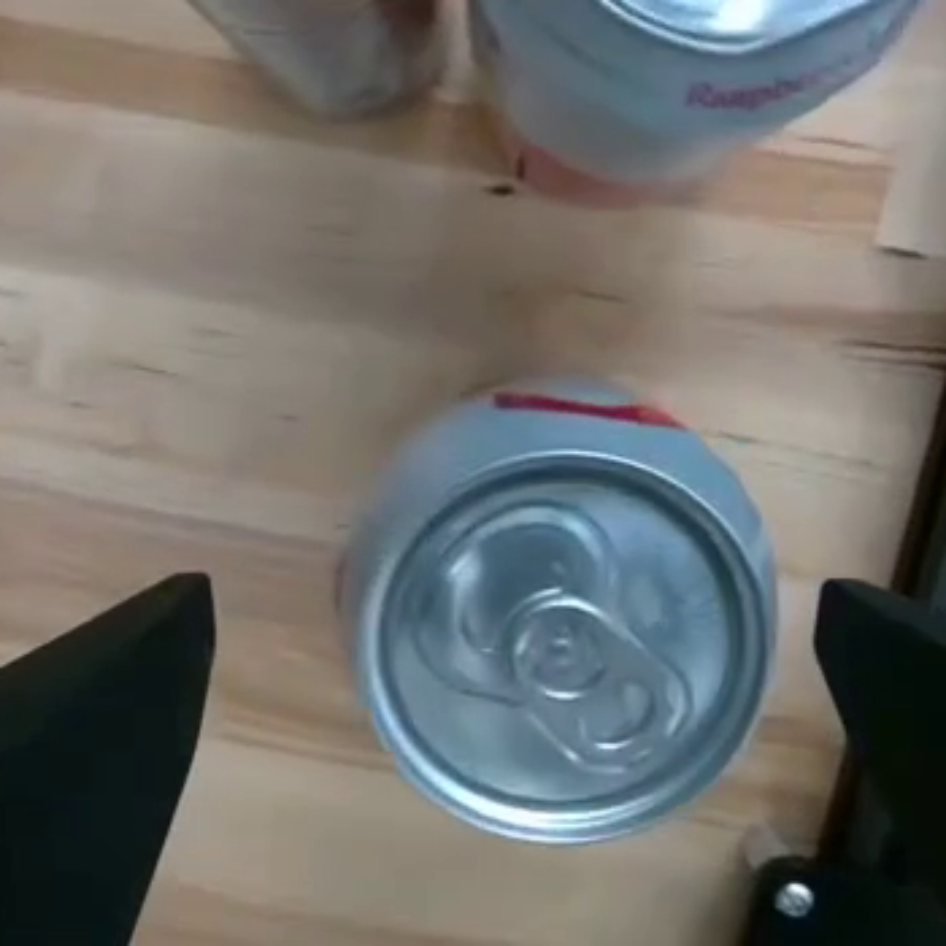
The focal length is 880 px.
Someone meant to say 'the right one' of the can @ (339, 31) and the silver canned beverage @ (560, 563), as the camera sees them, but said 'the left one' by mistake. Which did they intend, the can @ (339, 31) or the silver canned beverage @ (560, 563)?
The silver canned beverage.
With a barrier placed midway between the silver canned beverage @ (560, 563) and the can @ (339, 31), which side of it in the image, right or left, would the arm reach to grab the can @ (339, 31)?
Left.
